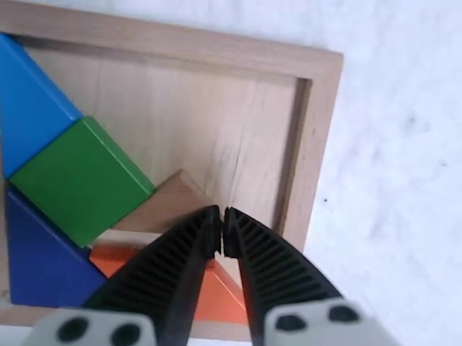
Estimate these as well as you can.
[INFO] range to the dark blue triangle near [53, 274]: 12.3 cm
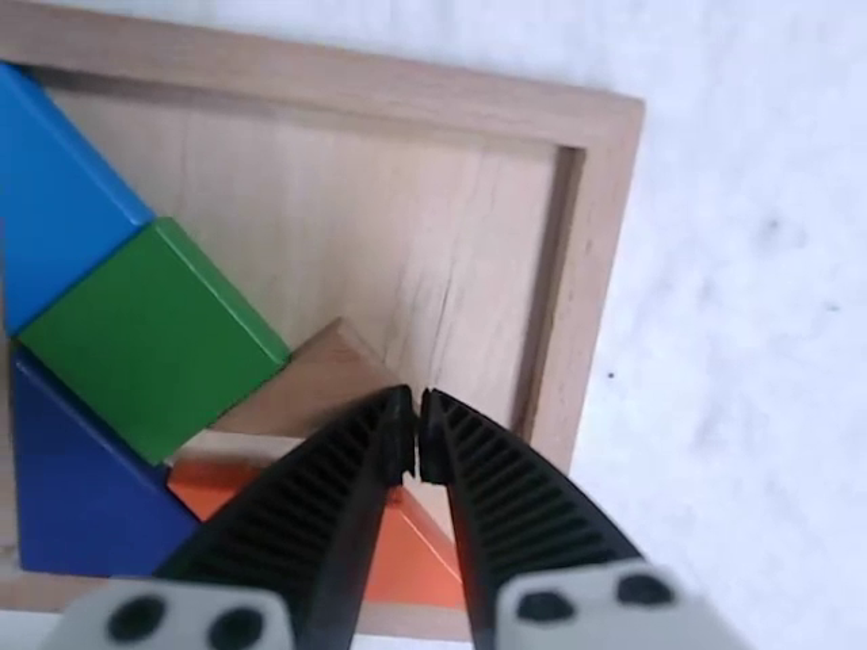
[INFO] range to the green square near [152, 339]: 11.2 cm
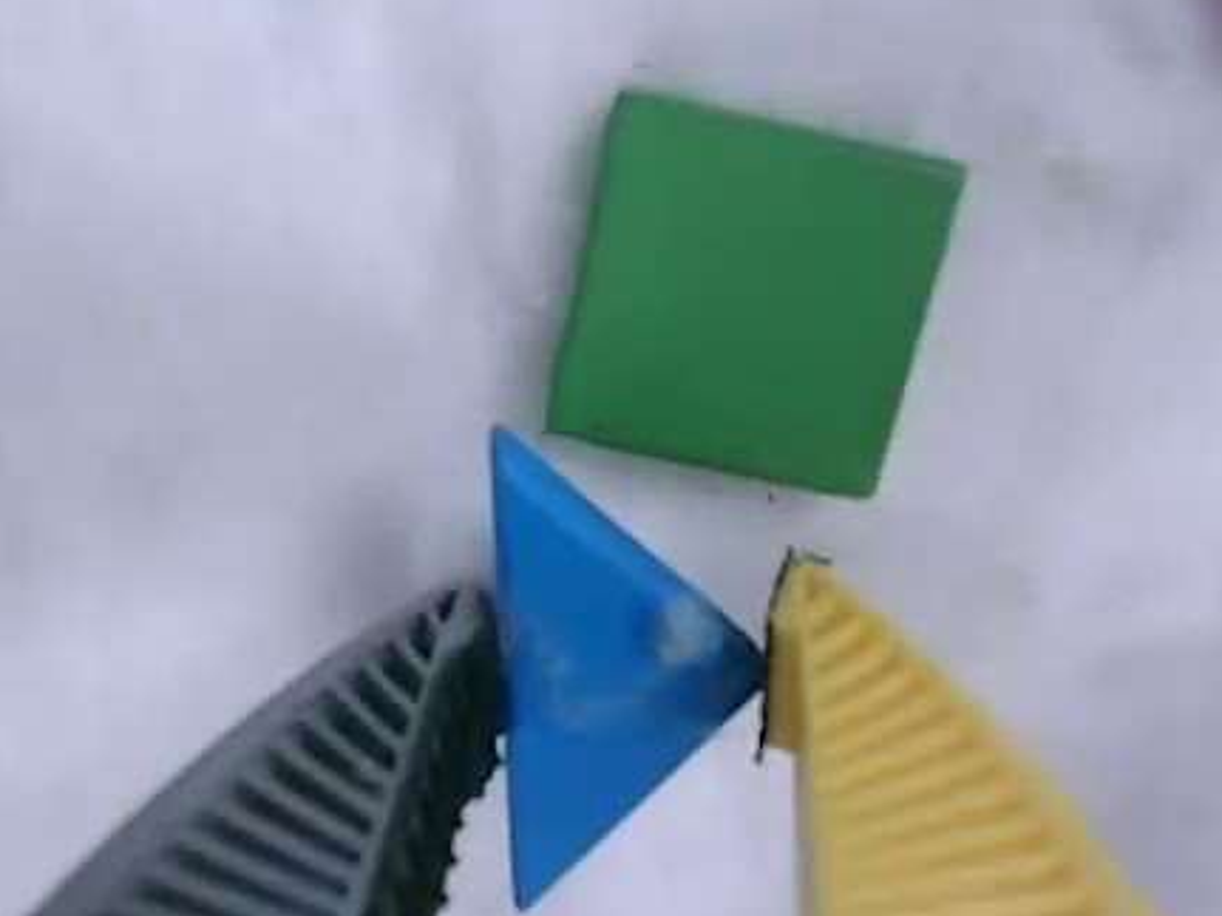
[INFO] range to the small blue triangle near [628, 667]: 12.1 cm
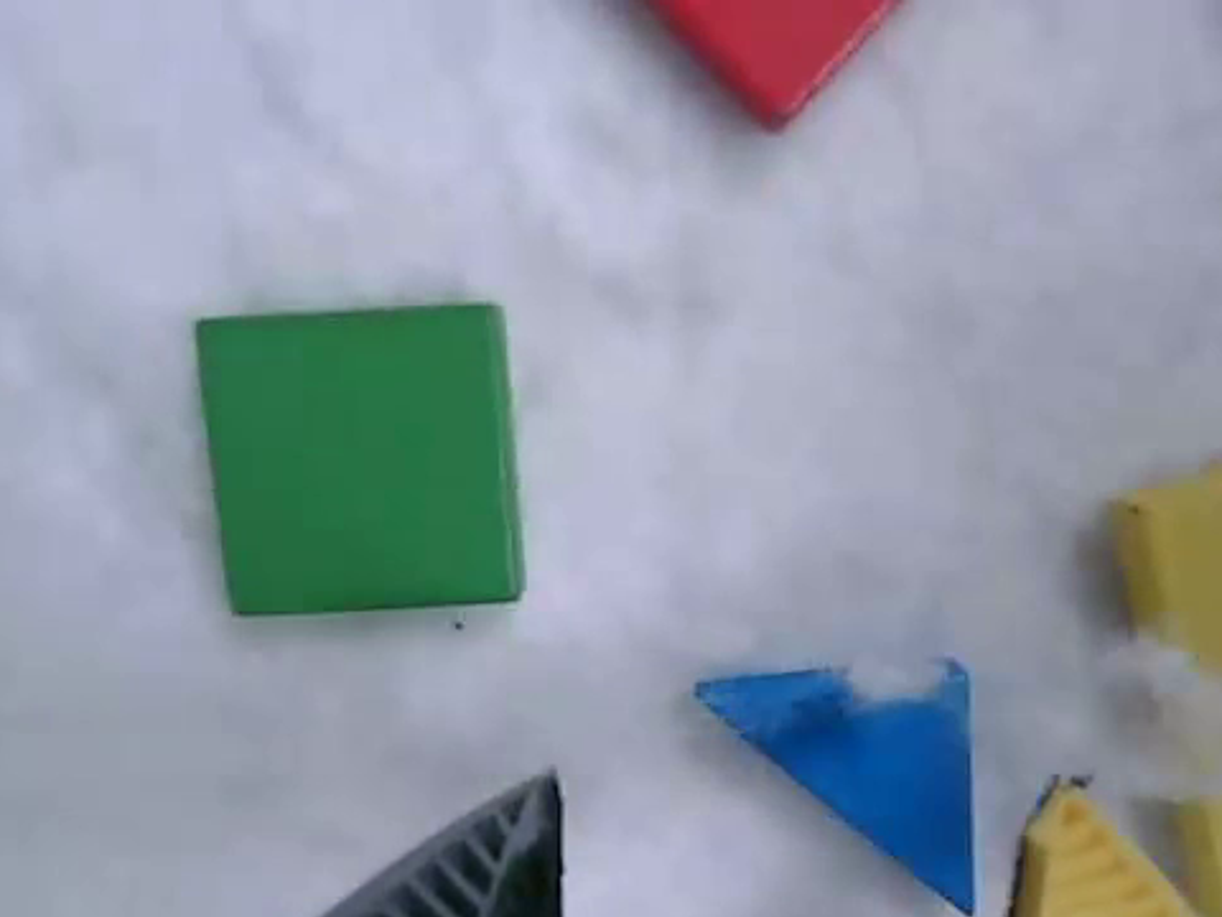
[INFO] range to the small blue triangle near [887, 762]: 14.9 cm
